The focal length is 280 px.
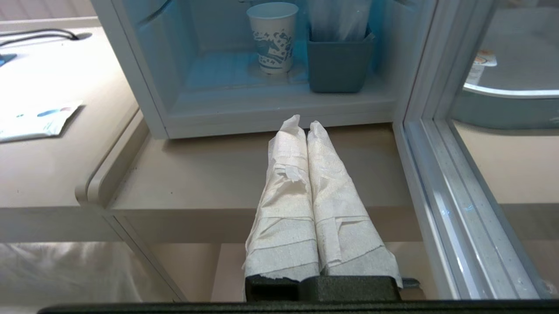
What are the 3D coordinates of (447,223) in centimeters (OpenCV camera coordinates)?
(14.5, 5.6, 24.3)

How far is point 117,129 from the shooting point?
42.4cm

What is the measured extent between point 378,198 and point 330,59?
0.185m

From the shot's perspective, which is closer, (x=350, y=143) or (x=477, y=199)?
(x=477, y=199)

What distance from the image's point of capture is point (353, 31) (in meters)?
0.343

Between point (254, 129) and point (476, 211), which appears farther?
point (254, 129)

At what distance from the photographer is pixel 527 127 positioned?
1.361 feet

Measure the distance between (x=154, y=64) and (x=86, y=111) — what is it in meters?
0.249

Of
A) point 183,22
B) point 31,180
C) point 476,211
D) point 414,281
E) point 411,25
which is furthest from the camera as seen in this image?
point 414,281

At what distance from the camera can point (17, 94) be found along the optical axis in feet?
1.907

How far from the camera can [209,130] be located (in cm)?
41.3

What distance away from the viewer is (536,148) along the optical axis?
0.387 meters

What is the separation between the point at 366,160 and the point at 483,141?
0.176 metres

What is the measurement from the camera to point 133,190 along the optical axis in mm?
373

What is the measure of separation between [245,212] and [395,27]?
30.2 cm

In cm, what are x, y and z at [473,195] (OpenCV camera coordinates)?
(16.9, 3.2, 24.7)

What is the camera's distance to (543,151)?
15.05 inches

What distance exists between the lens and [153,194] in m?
0.366

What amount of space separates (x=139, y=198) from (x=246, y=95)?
202mm

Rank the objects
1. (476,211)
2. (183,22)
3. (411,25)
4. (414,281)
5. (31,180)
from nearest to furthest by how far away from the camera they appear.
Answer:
(476,211) < (411,25) < (31,180) < (183,22) < (414,281)

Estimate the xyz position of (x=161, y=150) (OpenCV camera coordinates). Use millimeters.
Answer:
(-177, -12, 423)

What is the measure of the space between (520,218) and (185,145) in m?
0.454

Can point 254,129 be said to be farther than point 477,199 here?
Yes
